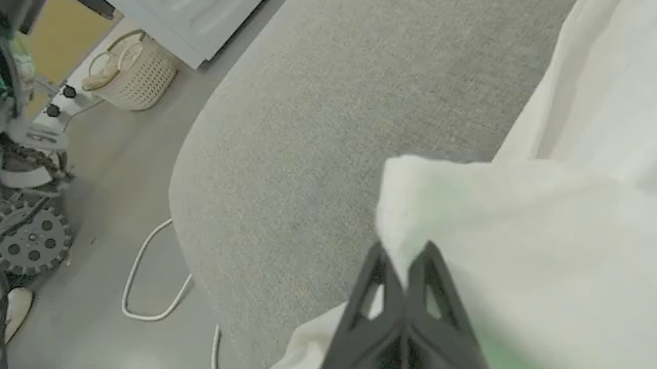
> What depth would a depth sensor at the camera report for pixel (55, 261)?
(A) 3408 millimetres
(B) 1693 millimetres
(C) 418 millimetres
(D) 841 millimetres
(B)
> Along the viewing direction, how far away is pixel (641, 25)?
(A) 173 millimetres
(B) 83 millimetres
(A)
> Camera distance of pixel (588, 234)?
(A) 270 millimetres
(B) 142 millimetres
(B)
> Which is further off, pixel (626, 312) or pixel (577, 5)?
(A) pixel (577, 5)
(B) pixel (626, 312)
(A)
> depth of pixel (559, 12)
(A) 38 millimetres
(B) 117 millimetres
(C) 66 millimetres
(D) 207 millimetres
(D)
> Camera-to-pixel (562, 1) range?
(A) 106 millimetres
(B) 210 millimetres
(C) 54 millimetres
(B)
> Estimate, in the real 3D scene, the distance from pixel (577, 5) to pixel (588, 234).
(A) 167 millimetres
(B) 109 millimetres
(B)
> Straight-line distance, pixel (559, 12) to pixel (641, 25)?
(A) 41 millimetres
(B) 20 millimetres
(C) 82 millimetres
(A)
